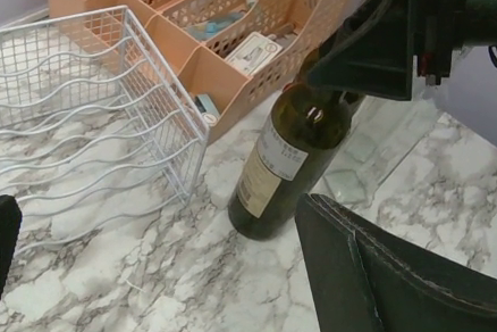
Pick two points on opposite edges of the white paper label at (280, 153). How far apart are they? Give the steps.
Real size ≈ 4.9 cm
Edge pixels: (261, 134), (298, 171)
Size in the image = √((298 - 261)² + (171 - 134)²) = 52 px
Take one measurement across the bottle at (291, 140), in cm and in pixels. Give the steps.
Real size ≈ 7.0 cm
Edge pixels: (264, 125), (329, 163)
Size in the image = √((329 - 264)² + (163 - 125)²) = 75 px
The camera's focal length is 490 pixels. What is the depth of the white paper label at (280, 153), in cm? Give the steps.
Depth = focal length × real size / size in the image = 490 × 4.9 / 52 = 46.2 cm
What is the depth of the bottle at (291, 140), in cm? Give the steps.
Depth = focal length × real size / size in the image = 490 × 7.0 / 75 = 45.7 cm
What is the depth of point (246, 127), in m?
0.691
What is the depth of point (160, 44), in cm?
70.2
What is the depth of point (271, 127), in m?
0.457
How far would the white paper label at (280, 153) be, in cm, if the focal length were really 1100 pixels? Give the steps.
Depth = focal length × real size / size in the image = 1100 × 4.9 / 52 = 103.7 cm
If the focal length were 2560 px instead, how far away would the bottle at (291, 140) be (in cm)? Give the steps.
Depth = focal length × real size / size in the image = 2560 × 7.0 / 75 = 238.9 cm
